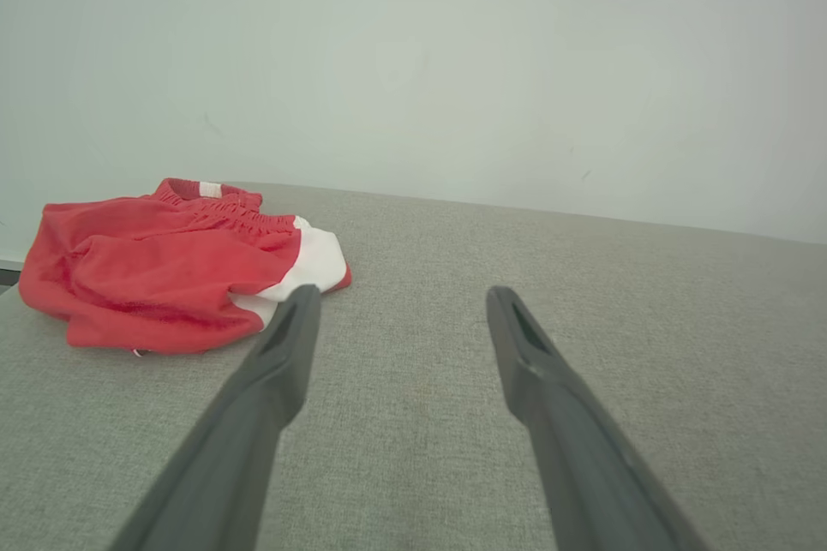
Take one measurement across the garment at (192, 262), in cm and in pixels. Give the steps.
Actual span ≈ 20.7 cm
Endpoints: (23, 299), (330, 233)
Apparent span = √((330 - 23)² + (299 - 233)²) = 314 px
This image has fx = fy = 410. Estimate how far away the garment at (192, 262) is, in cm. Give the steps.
Depth = focal length · actual span / apparent span = 410 · 20.7 / 314 = 27.0 cm
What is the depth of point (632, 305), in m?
0.310
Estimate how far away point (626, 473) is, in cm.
6.1
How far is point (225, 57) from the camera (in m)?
0.598
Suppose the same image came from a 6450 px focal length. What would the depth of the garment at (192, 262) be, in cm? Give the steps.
Depth = focal length · actual span / apparent span = 6450 · 20.7 / 314 = 425.2 cm
